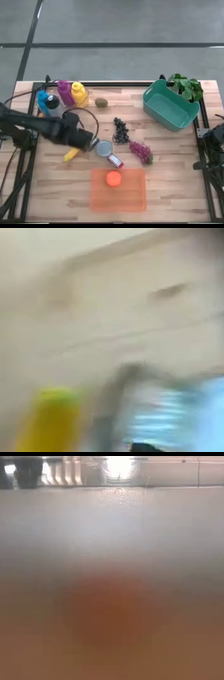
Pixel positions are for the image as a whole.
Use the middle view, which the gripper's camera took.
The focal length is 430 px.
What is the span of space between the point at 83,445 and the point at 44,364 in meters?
0.061

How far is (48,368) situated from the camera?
297mm

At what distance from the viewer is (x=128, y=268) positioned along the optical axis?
325 millimetres

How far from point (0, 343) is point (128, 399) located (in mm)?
115

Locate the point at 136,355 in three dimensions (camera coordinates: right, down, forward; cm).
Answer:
(1.5, 1.1, 31.0)

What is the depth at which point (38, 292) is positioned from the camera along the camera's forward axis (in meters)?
0.308

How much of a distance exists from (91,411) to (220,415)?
0.264 feet

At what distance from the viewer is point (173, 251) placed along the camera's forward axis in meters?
0.334

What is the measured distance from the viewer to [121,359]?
307 millimetres

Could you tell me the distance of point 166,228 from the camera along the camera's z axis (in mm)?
337

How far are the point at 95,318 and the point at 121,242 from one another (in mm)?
61

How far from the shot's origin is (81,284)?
316mm

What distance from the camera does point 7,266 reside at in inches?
12.18

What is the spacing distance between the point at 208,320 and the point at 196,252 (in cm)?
5.1

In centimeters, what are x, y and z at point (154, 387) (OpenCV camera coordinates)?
(2.0, 2.4, 22.5)

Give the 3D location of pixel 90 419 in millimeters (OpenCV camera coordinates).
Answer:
(-15, 54, 293)

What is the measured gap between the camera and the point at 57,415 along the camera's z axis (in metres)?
0.268

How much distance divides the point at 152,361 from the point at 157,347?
0.011m
